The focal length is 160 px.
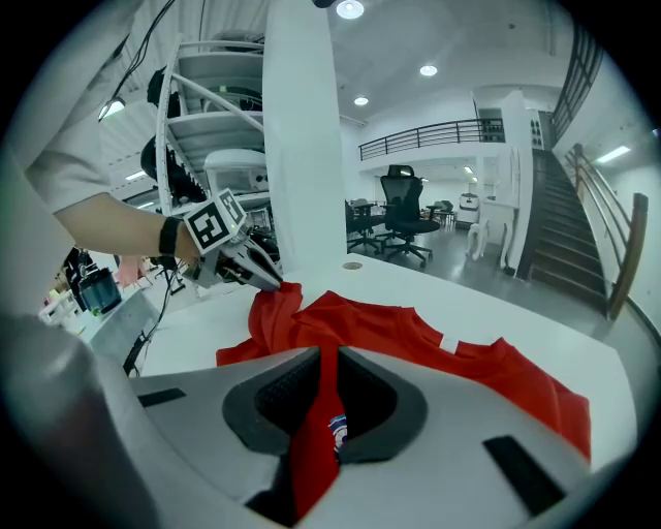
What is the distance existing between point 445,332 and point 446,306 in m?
0.072

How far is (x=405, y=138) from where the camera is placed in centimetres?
439.4

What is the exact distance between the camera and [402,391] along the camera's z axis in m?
0.060

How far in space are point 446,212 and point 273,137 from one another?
5086 millimetres

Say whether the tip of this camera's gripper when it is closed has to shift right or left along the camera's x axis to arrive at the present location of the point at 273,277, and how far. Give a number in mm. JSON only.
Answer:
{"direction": "left", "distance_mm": 102}

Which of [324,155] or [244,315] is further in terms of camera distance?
[324,155]

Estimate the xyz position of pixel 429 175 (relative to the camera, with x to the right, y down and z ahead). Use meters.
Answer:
(3.703, -3.577, 4.723)

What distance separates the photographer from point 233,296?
0.341 meters

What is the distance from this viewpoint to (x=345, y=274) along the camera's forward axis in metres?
0.411

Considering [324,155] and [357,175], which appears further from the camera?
[357,175]

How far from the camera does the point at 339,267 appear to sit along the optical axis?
45.8 cm

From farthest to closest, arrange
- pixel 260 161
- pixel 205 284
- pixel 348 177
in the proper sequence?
pixel 348 177 > pixel 260 161 > pixel 205 284

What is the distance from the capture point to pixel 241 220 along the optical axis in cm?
23.7

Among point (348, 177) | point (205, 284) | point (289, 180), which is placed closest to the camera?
point (205, 284)

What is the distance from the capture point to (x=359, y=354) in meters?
0.086

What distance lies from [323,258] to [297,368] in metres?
0.579

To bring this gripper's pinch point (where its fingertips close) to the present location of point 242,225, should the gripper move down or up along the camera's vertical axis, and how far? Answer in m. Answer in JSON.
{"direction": "up", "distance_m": 0.131}

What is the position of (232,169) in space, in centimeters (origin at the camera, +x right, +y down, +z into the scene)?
(-44.1, -45.6, 56.6)

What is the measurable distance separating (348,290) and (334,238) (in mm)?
360

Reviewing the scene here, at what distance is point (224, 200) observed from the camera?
19.7 centimetres

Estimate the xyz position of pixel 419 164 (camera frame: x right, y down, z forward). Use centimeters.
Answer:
(332.5, -392.9, 466.1)

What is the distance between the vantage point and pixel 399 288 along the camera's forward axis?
0.321 meters

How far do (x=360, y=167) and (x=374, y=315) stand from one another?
7668mm

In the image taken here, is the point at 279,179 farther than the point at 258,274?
Yes

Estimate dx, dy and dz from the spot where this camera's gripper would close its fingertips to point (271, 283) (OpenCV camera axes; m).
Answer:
(-0.098, -0.030, 0.159)

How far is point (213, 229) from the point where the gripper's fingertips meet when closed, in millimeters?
210

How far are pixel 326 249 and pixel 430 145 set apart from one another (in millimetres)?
6271
